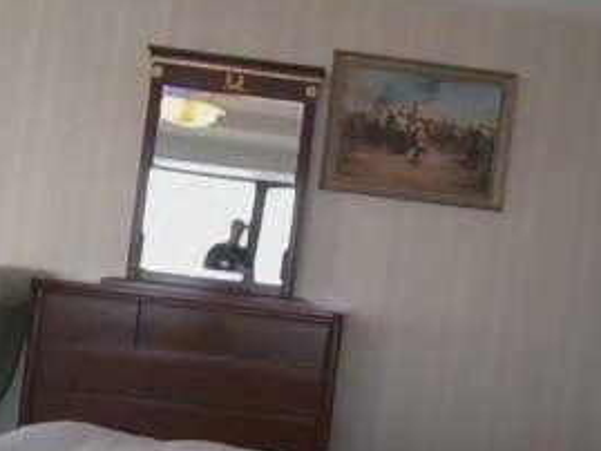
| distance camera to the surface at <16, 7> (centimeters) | 382 |
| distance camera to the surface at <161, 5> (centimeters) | 378 |
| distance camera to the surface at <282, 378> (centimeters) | 320 |
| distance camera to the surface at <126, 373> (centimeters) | 324 |
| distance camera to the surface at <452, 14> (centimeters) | 371 |
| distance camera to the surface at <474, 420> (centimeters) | 359 |
